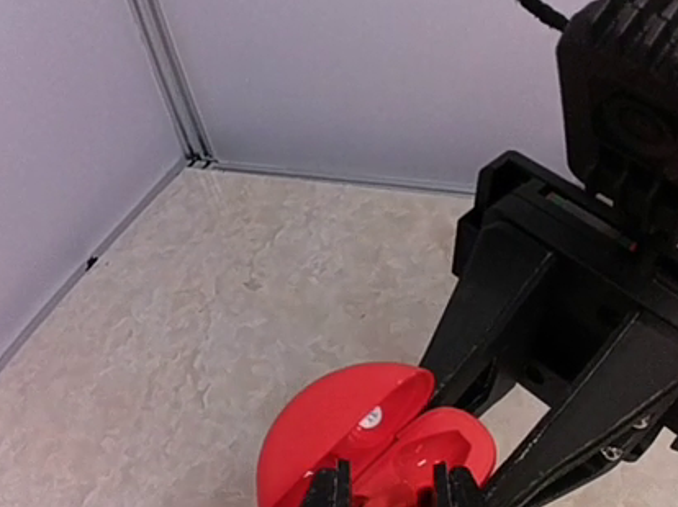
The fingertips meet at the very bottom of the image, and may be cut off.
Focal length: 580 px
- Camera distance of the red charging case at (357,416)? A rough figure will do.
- 10 cm
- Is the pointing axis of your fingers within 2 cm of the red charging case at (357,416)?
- yes
